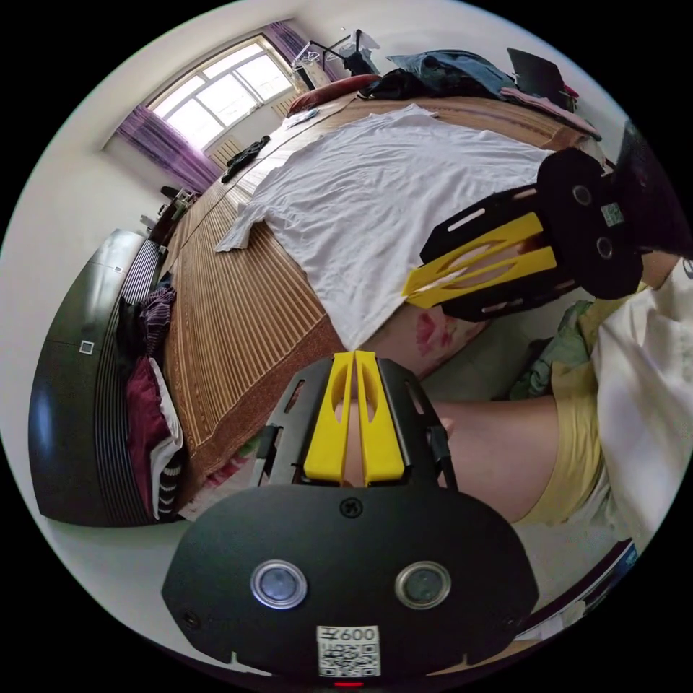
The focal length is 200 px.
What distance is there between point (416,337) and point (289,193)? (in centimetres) Approx. 57.7 cm.
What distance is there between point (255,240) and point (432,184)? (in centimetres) Approx. 47.2 cm.
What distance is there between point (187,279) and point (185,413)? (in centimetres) Approx. 59.4 cm.
